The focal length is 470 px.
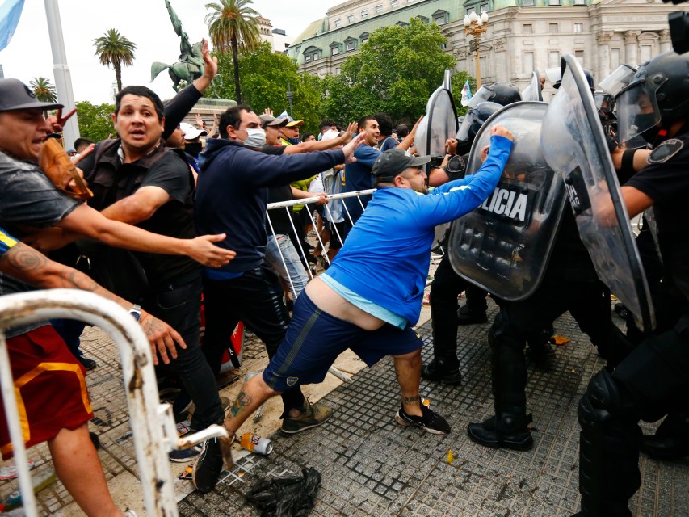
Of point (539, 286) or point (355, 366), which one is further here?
point (355, 366)

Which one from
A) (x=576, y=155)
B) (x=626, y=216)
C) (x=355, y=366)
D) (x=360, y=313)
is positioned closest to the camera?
(x=626, y=216)

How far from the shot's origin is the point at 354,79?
45.5 meters

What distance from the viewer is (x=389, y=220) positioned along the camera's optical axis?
2615mm

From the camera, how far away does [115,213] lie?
2.23 metres

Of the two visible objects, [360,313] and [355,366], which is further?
[355,366]

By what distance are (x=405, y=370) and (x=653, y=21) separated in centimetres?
5997

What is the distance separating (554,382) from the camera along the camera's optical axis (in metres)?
3.46

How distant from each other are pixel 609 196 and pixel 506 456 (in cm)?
161

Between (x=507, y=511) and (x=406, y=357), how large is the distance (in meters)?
0.94

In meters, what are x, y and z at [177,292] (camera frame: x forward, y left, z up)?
(2.65, 0.95, -0.19)

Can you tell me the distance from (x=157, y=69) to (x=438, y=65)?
27.3 metres

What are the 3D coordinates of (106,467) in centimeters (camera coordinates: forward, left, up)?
(278, 142, -125)

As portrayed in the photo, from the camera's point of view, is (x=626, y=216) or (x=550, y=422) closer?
(x=626, y=216)

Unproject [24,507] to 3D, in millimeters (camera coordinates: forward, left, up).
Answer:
(1087, 748, -583)

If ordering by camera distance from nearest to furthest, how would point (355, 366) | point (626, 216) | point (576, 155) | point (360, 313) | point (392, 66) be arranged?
1. point (626, 216)
2. point (576, 155)
3. point (360, 313)
4. point (355, 366)
5. point (392, 66)

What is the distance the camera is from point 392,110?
140 ft

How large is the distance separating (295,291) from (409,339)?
4.34 feet

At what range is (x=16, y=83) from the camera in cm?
204

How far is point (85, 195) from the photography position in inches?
86.4

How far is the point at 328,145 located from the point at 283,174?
0.80m

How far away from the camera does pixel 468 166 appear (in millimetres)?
3124

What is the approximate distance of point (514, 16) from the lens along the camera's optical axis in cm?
4713
